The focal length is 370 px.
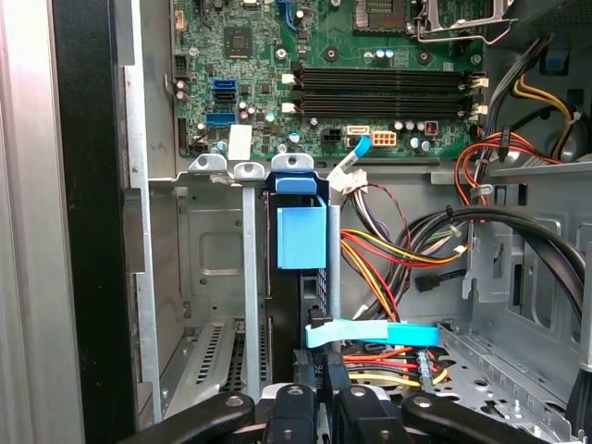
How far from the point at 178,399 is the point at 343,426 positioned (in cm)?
11.4

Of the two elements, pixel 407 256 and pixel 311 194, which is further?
pixel 407 256

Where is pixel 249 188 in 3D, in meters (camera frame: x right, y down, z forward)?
(-0.019, -0.016, 0.150)

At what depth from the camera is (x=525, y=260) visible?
29.3 centimetres

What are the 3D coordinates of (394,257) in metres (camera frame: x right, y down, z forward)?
(0.067, 0.021, 0.248)

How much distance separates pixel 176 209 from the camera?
29.1 cm

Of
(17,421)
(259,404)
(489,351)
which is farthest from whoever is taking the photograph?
(17,421)

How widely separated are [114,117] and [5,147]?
0.751 ft

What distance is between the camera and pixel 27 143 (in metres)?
0.284

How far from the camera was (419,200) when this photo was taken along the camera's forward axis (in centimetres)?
31.2

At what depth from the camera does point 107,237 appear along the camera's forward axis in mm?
129

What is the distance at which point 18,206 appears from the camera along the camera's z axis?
0.948 feet

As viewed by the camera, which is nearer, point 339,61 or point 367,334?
point 367,334

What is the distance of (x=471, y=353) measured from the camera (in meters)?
0.263

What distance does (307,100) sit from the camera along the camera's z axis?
277 millimetres

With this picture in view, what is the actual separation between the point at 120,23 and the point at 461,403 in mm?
249

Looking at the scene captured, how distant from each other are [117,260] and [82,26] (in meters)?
0.080

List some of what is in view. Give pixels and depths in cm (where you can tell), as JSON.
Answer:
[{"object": "blue cable", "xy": [371, 334]}, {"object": "disk", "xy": [302, 236], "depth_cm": 15.2}]
